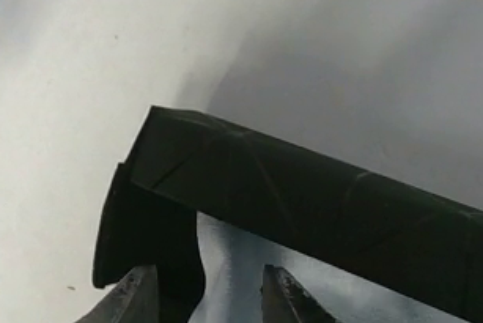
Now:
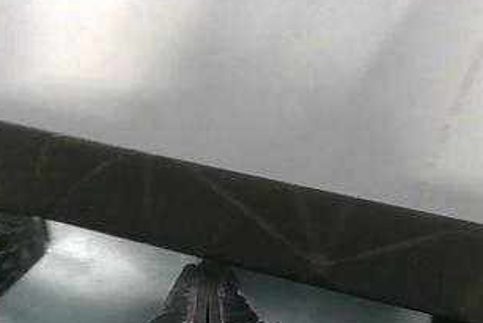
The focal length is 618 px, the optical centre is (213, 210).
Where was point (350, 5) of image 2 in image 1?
out of view
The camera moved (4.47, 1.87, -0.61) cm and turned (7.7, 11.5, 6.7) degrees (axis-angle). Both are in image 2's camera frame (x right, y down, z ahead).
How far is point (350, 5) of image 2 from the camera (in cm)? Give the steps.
Same point in image 1: out of view, so can't triangulate
Depth by eye ≈ 14.3 cm
